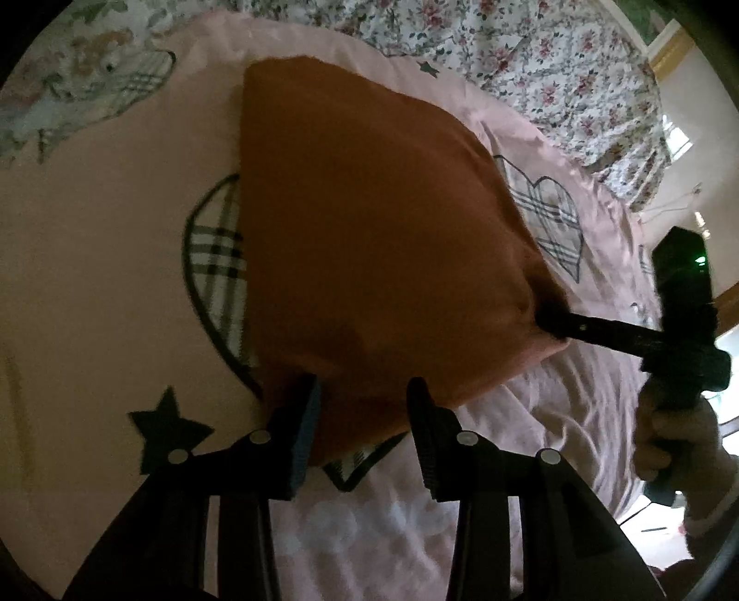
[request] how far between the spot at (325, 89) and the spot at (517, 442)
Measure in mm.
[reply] Somewhere around 324 mm.
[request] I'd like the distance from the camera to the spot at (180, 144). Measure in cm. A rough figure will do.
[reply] 16 cm or so.
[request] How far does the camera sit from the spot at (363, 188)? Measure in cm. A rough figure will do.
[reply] 16 cm.
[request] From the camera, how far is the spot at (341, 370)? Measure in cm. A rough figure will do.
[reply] 13 cm or so.
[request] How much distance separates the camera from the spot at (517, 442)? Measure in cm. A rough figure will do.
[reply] Somewhere near 18 cm.
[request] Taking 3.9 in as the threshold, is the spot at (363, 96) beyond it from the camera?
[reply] yep
